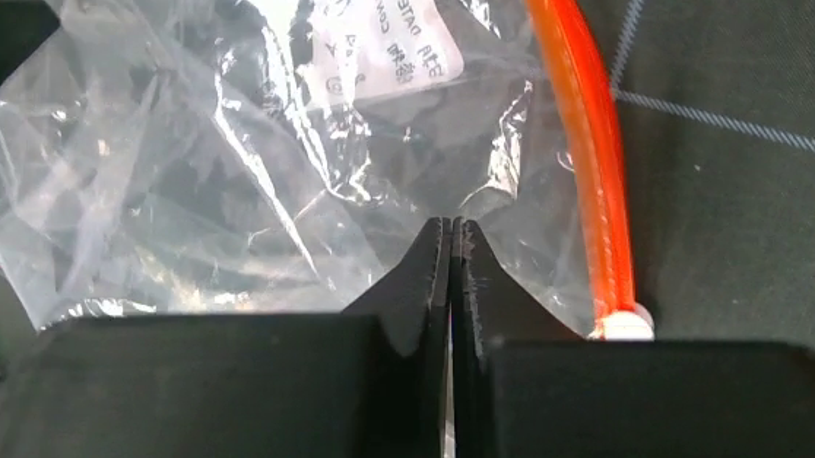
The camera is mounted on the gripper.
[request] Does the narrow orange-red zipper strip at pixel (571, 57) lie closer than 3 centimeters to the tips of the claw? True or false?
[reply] false
